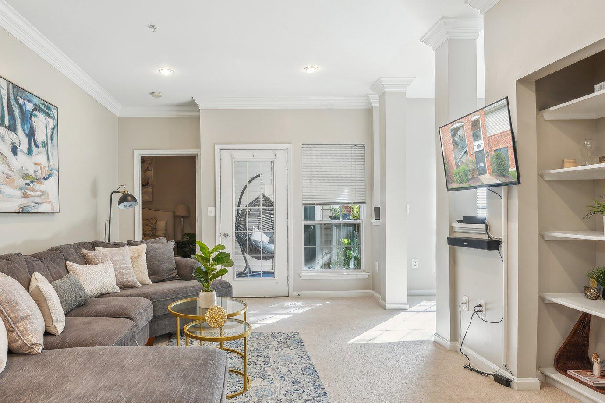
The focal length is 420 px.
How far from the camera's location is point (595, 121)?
290cm

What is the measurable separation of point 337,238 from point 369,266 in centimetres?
56

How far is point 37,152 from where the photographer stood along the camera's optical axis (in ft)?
10.4

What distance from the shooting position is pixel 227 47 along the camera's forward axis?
3.73m

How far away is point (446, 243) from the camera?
347 centimetres

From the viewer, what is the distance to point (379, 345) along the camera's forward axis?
354 centimetres

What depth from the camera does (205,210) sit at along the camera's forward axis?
5.31 metres

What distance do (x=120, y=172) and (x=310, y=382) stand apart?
4.13 meters

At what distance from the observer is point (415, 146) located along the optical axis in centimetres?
578

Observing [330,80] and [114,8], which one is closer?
[114,8]

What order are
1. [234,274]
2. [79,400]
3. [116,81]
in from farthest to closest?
[234,274]
[116,81]
[79,400]

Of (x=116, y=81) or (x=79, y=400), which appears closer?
(x=79, y=400)

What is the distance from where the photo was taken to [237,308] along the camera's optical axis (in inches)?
109

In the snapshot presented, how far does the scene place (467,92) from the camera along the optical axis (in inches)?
137

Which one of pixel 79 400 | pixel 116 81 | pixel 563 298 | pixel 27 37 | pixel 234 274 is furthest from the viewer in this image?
pixel 234 274

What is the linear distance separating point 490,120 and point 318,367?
1982 millimetres

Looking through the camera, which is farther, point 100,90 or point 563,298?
point 100,90

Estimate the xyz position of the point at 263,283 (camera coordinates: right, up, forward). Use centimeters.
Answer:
(-52, -108, 541)

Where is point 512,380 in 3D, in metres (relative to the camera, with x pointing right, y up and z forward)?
(1.28, -1.11, 2.70)

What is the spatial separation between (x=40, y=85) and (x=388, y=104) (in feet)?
11.8

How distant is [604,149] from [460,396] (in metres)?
1.75

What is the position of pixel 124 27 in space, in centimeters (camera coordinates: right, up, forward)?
(-141, 136, 323)

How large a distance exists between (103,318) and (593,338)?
3.06 metres
